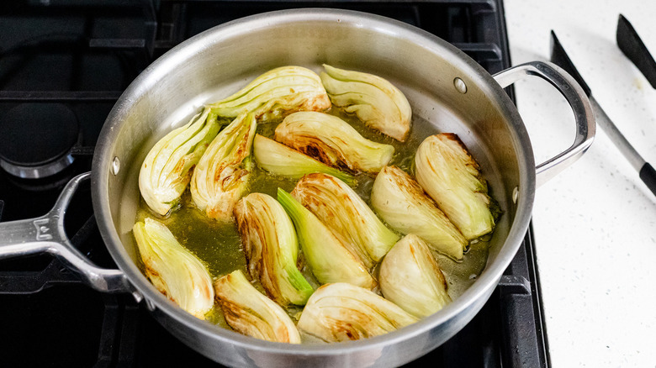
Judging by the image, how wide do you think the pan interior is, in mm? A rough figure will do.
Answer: 274 millimeters.
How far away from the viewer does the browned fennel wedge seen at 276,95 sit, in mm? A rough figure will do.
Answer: 732 millimeters.
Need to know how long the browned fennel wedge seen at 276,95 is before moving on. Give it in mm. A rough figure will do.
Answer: 82 millimeters.
